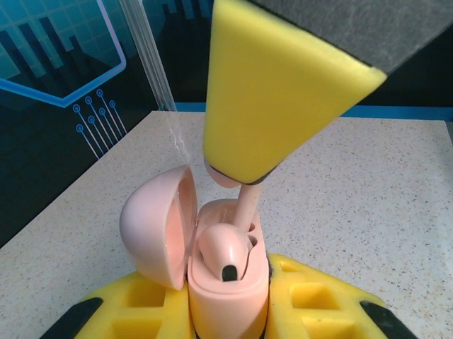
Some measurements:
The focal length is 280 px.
the earbud at pixel (225, 245) depth estimate: 7 centimetres
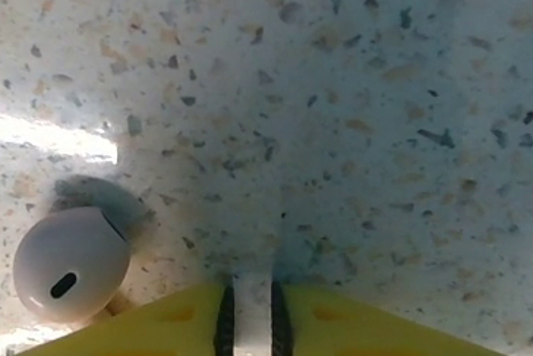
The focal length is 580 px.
the pale earbud depth estimate: 8 centimetres
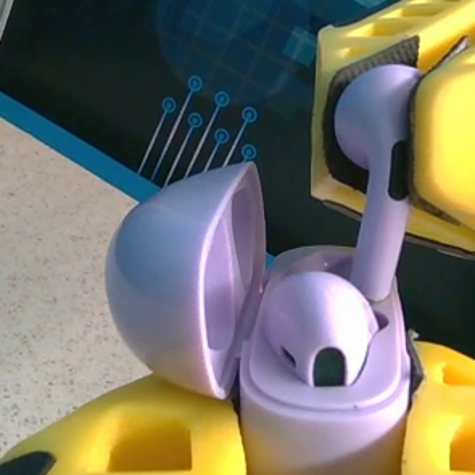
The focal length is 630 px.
the earbud at pixel (321, 326) depth estimate: 7 centimetres
